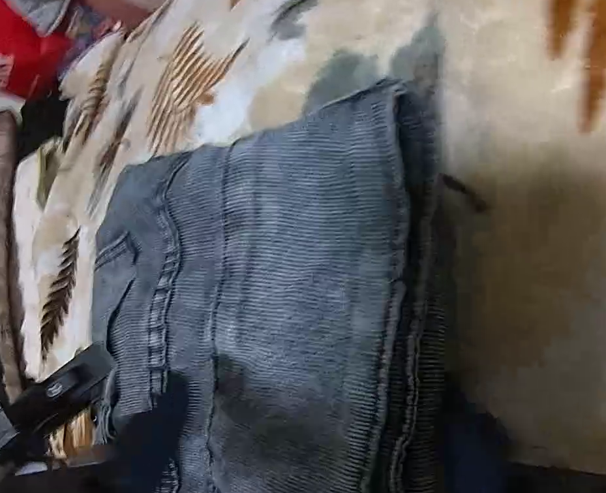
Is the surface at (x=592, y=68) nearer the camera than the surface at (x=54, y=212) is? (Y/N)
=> Y
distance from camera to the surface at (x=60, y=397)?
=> about 0.17 meters
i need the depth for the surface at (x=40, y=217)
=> about 0.62 meters
